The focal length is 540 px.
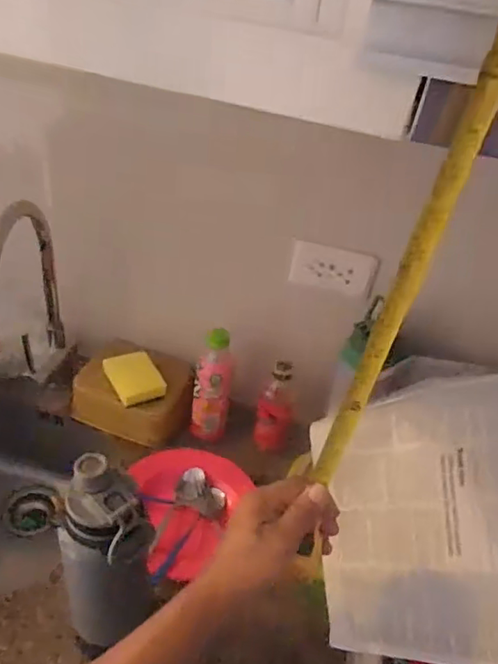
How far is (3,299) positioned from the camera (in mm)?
982

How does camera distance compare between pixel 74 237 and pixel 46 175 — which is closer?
pixel 74 237

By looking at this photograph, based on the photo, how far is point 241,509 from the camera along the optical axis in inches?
18.50

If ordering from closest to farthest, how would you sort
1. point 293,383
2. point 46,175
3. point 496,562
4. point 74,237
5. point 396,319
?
point 396,319 → point 496,562 → point 293,383 → point 74,237 → point 46,175

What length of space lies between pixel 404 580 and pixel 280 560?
21.5 centimetres

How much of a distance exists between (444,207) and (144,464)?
2.052 feet

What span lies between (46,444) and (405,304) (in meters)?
0.852

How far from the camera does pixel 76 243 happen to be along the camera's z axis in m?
0.978

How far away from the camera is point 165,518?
29.56 inches

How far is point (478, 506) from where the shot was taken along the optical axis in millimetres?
571

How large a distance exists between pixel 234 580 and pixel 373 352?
224 mm

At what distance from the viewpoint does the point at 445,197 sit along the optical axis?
335 mm

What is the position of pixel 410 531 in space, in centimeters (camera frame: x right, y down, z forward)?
(17.8, 22.4, 60.3)

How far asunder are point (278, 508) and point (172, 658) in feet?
0.487

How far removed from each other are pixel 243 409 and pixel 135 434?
195 millimetres

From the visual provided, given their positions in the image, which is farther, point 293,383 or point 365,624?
point 293,383

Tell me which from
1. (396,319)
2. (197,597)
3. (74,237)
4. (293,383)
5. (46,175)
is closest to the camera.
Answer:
(396,319)

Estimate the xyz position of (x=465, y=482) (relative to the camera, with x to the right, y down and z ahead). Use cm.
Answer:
(22.9, 16.2, 58.6)

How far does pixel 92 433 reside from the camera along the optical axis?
39.83 inches

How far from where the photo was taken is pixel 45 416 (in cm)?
101.7

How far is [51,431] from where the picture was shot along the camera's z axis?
3.353ft

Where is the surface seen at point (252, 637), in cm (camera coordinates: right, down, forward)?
(0.4, 37.9, 64.2)

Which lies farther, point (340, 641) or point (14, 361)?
point (14, 361)
